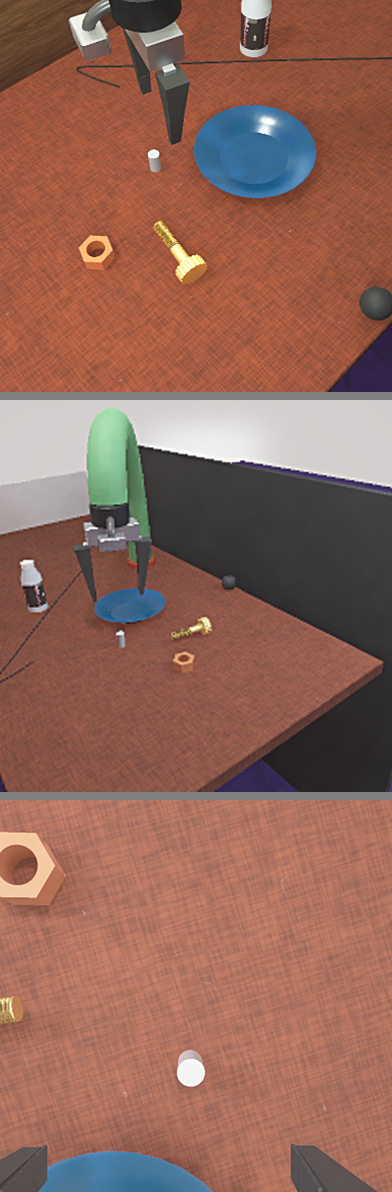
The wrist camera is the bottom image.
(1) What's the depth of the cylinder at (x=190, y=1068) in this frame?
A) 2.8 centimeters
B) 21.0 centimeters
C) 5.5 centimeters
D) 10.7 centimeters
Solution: B)
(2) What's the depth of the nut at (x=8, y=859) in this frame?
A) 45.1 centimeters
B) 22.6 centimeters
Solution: B)
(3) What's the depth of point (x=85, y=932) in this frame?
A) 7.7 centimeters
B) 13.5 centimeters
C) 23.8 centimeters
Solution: C)
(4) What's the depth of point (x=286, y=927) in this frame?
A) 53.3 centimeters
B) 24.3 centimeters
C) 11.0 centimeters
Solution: B)
